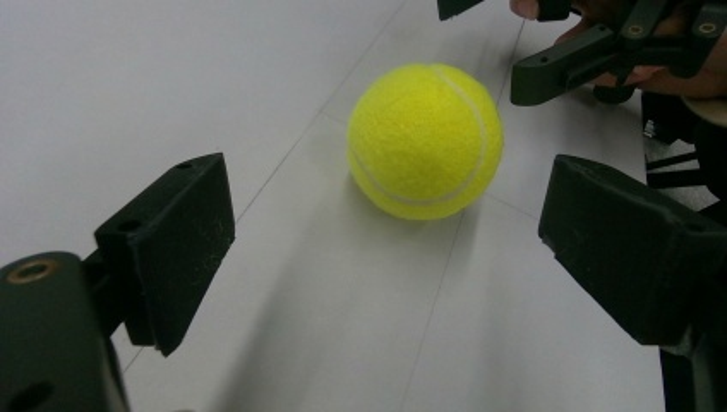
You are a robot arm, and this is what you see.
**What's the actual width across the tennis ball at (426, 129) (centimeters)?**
Approximately 6.0cm

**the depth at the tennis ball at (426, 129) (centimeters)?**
Approximately 13.2cm

